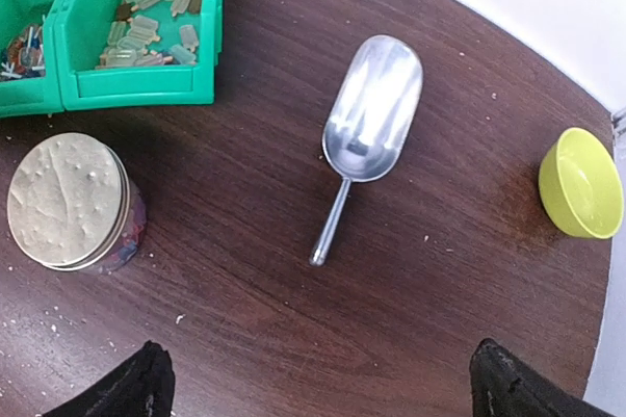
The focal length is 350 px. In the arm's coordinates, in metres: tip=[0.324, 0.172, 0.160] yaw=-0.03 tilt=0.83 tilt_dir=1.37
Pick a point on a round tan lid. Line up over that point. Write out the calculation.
Round tan lid: at (66, 188)
Going straight down, the gripper lands at: (283, 341)
Gap right in the picture ~ -0.135 m
Gap up in the picture ~ 0.079 m
Picture right, in the arm's axes = (cos(yaw), sin(yaw)) = (cos(-0.03), sin(-0.03)) = (1.000, -0.030)
Picture up, in the arm's axes = (-sin(yaw), cos(yaw)) = (0.030, 1.000)
Move = gap right * picture right + gap up * picture up = -0.135 * (1.000, -0.030) + 0.079 * (0.030, 1.000) = (-0.133, 0.083) m
Target = tip + move = (0.324, 0.172) + (-0.133, 0.083) = (0.191, 0.255) m
Distance to move = sqrt((-0.133)**2 + 0.083**2) = 0.157 m
Lined up before the move (within 0.02 m)? 0.157 >= 0.02, so no
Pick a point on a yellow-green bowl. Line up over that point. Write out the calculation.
Yellow-green bowl: at (578, 178)
Going straight down, the gripper lands at: (283, 341)
Gap right in the picture ~ 0.310 m
Gap up in the picture ~ 0.132 m
Picture right, in the arm's axes = (cos(yaw), sin(yaw)) = (cos(-0.03), sin(-0.03)) = (1.000, -0.030)
Picture up, in the arm's axes = (-sin(yaw), cos(yaw)) = (0.030, 1.000)
Move = gap right * picture right + gap up * picture up = 0.310 * (1.000, -0.030) + 0.132 * (0.030, 1.000) = (0.314, 0.123) m
Target = tip + move = (0.324, 0.172) + (0.314, 0.123) = (0.638, 0.295) m
Distance to move = sqrt(0.314**2 + 0.123**2) = 0.337 m
Lined up before the move (within 0.02 m)? 0.337 >= 0.02, so no
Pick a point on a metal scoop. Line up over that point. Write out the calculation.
Metal scoop: at (368, 123)
Going straight down, the gripper lands at: (283, 341)
Gap right in the picture ~ 0.055 m
Gap up in the picture ~ 0.147 m
Picture right, in the arm's axes = (cos(yaw), sin(yaw)) = (cos(-0.03), sin(-0.03)) = (1.000, -0.030)
Picture up, in the arm's axes = (-sin(yaw), cos(yaw)) = (0.030, 1.000)
Move = gap right * picture right + gap up * picture up = 0.055 * (1.000, -0.030) + 0.147 * (0.030, 1.000) = (0.059, 0.145) m
Target = tip + move = (0.324, 0.172) + (0.059, 0.145) = (0.383, 0.317) m
Distance to move = sqrt(0.059**2 + 0.145**2) = 0.157 m
Lined up before the move (within 0.02 m)? 0.157 >= 0.02, so no
